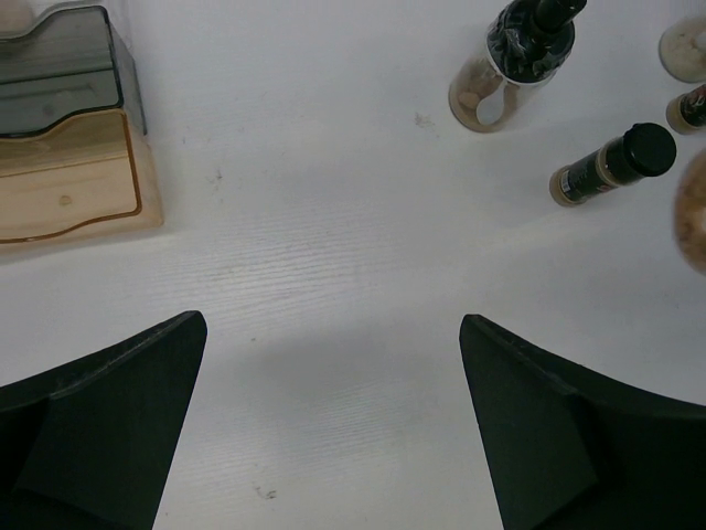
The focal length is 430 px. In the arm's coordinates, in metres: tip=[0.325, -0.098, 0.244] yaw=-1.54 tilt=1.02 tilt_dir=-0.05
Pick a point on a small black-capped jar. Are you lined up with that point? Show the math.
Small black-capped jar: pixel (643, 154)
Going straight down, the gripper lands at: (308, 326)
Offset right in the image ≈ 0.234 m
Offset up in the image ≈ 0.123 m
Image right, in the arm's axes = (cos(yaw), sin(yaw)) = (cos(-1.54), sin(-1.54)) = (0.031, -1.000)
Image up, in the arm's axes = (-sin(yaw), cos(yaw)) = (1.000, 0.031)
Move = offset right · image right + offset up · image up = 0.234 · (0.031, -1.000) + 0.123 · (1.000, 0.031) = (0.130, -0.230) m
Target = tip + move = (0.325, -0.098) + (0.130, -0.230) = (0.455, -0.328) m
Length of the move = √(0.130² + (-0.230)²) = 0.264 m
Lined up (within 0.02 m)? 0.264 ≥ 0.02, so no
